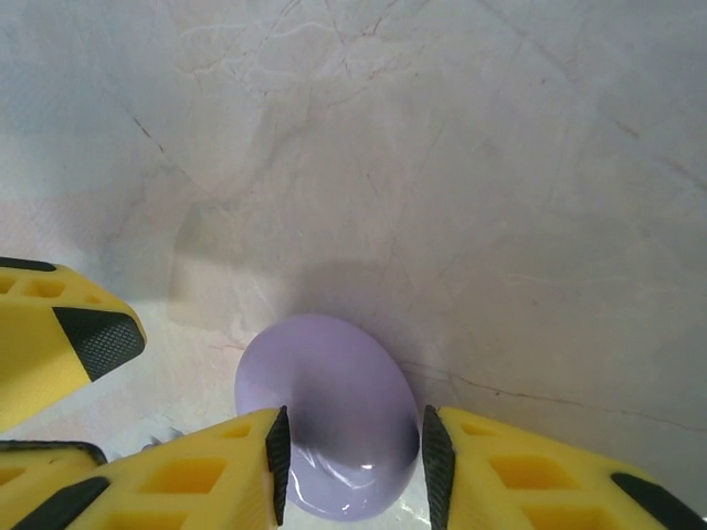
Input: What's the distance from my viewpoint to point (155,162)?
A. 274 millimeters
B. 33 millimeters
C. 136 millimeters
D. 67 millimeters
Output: C
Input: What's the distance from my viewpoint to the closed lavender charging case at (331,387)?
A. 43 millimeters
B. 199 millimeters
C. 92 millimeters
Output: C
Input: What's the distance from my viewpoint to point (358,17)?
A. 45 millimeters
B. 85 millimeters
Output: B
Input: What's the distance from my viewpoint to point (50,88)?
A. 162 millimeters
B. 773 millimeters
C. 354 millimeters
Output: A
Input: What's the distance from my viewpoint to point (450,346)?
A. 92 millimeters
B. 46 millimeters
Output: A
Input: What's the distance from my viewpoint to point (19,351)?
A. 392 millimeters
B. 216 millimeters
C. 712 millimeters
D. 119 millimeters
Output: D
